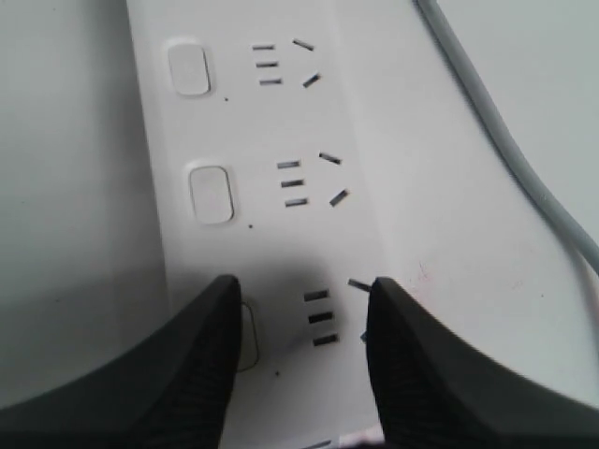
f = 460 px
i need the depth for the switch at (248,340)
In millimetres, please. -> Roughly 130 mm.
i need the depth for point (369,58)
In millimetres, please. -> Roughly 201 mm.
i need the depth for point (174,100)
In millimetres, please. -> Roughly 141 mm.
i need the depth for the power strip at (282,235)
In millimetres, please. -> Roughly 140 mm.
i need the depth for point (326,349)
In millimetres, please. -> Roughly 135 mm.
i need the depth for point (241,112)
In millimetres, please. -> Roughly 146 mm.
